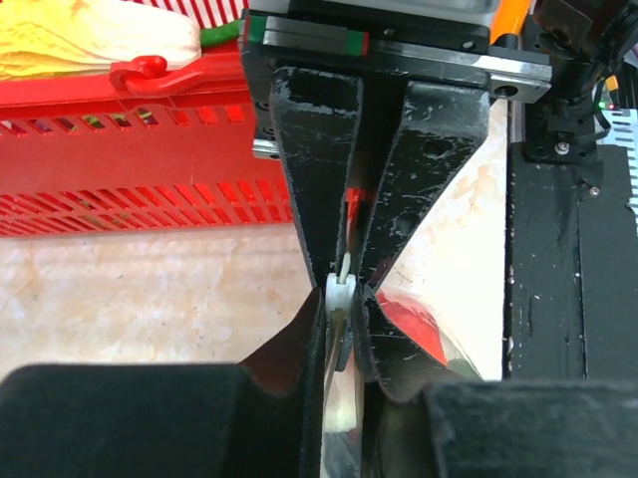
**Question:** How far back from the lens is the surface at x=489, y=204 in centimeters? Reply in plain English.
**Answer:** 41.6 cm from the camera.

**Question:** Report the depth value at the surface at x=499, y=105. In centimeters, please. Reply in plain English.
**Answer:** Close to 45.9 cm.

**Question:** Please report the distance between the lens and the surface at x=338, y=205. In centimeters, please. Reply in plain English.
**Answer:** That's 12.9 cm.

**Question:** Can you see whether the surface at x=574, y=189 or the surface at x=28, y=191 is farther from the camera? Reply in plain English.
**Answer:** The surface at x=574, y=189, by depth.

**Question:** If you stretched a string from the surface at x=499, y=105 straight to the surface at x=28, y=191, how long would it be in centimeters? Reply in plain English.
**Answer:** Looks like 44.8 cm.

